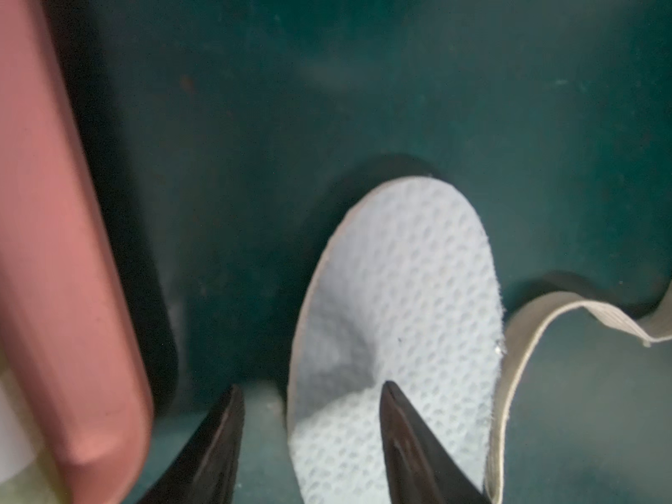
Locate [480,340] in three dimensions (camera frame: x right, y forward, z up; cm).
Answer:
(5.1, 10.8, -3.0)

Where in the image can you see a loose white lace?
[537, 314]

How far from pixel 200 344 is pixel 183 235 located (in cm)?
3.3

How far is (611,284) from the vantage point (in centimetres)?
13.1

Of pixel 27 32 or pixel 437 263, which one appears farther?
pixel 437 263

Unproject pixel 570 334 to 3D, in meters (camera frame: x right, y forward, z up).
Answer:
(0.099, 0.132, -0.033)

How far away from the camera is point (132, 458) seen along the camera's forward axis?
78 millimetres

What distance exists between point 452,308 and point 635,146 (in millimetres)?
92

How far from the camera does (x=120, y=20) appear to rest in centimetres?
6.2

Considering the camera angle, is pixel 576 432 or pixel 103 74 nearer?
pixel 103 74

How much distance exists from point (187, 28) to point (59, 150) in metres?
0.041

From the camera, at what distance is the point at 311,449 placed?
99 millimetres

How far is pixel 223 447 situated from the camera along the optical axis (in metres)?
0.070

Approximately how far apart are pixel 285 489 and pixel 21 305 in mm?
104

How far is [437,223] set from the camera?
0.093 meters

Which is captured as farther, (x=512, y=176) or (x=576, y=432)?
(x=576, y=432)

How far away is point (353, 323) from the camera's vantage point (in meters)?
0.093

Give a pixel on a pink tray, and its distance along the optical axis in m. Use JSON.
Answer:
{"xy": [19, 217], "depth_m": 0.059}

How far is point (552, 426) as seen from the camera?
14.3cm
